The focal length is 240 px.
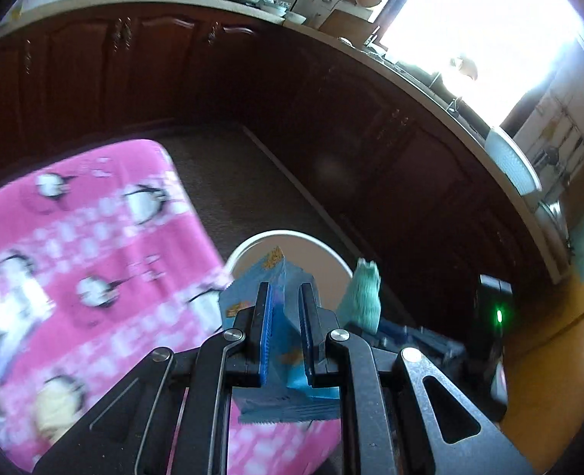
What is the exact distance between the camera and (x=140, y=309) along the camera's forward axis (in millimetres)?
191

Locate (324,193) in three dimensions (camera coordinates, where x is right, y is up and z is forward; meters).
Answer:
(0.164, 0.219, 1.169)

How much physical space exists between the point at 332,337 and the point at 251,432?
0.598ft

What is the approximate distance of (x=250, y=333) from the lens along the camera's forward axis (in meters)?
0.084

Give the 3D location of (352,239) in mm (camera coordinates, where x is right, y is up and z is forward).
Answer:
(299, -8, 1150)

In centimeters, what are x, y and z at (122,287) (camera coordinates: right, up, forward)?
(-17.4, -5.2, 19.2)

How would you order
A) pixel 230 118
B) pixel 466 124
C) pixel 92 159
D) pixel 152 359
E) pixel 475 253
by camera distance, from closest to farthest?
pixel 152 359
pixel 92 159
pixel 475 253
pixel 466 124
pixel 230 118

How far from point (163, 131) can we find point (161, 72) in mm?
366

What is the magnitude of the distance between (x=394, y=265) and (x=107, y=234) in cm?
108.0

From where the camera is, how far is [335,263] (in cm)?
47.3

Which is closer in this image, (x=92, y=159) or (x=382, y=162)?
(x=92, y=159)

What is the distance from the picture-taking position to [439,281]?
881mm

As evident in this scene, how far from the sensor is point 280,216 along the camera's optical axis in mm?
1149

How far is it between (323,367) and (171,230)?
23.6 cm

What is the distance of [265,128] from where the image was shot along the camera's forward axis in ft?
4.159

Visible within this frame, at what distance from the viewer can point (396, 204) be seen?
92.1 centimetres

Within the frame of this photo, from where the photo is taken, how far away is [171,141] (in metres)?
1.121

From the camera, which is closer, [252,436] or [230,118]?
[252,436]

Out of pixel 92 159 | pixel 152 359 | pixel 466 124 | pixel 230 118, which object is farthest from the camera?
pixel 230 118

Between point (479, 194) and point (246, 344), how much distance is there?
3.056 ft

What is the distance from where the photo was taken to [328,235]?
1.203 meters

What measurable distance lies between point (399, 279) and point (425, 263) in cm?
16.3
